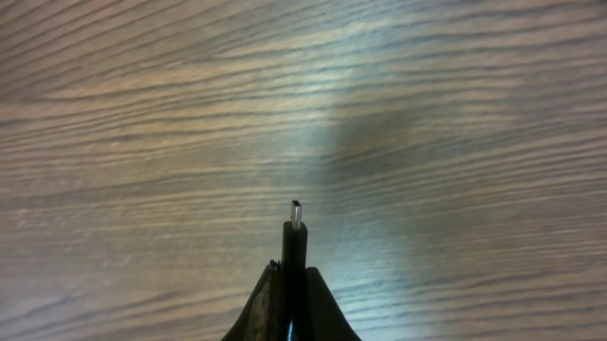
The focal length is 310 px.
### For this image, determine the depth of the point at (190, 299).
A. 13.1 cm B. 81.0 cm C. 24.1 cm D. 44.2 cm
C

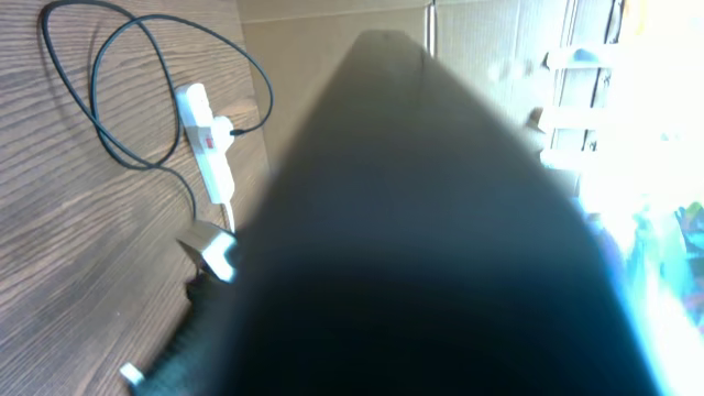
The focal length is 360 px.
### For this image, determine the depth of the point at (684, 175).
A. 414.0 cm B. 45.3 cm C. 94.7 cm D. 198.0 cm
C

